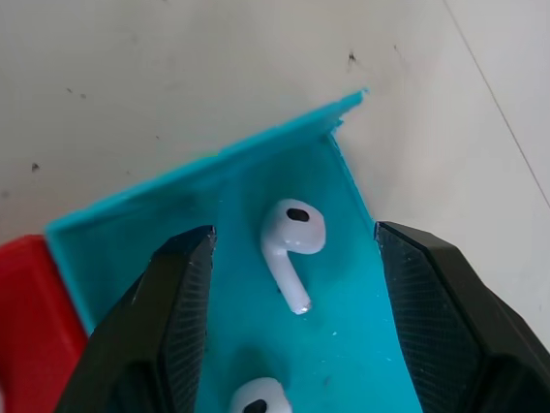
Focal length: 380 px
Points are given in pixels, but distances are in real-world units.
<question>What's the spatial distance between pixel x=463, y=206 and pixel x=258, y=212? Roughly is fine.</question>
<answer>Approx. 8 centimeters</answer>
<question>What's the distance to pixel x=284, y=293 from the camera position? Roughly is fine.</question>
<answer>Approx. 11 centimeters</answer>
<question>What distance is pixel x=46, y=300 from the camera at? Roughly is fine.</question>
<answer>Approx. 9 centimeters</answer>
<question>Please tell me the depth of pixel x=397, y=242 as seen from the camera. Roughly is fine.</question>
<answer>Approx. 9 centimeters</answer>
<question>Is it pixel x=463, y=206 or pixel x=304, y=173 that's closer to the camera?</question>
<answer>Pixel x=304, y=173</answer>
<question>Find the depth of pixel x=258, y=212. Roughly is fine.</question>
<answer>Approx. 12 centimeters</answer>
